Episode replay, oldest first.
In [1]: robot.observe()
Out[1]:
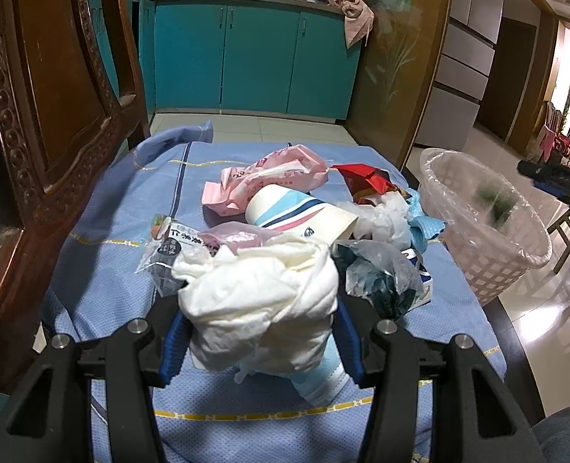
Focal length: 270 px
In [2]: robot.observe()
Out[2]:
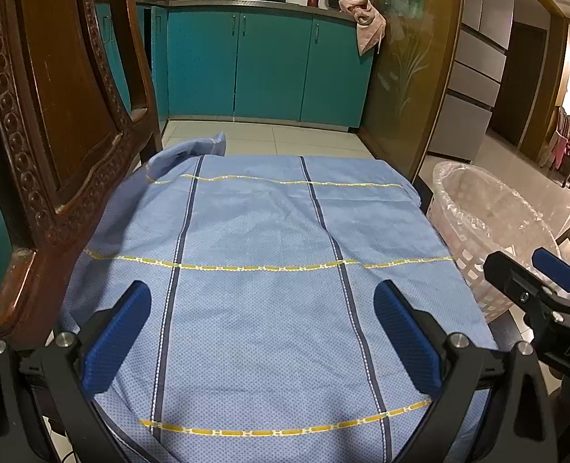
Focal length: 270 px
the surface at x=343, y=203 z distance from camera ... 36.6cm
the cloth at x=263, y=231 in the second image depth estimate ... 31.1cm
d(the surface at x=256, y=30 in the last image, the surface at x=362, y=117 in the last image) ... 88.6cm
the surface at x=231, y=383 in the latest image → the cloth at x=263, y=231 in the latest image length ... 17.4cm
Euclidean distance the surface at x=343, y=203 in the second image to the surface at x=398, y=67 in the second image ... 127.9cm
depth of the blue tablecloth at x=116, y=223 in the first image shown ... 26.0cm
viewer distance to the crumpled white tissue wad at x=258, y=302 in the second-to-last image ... 8.6cm
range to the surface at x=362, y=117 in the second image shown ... 167.2cm
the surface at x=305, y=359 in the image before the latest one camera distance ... 10.6cm
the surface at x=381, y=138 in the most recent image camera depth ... 145.2cm
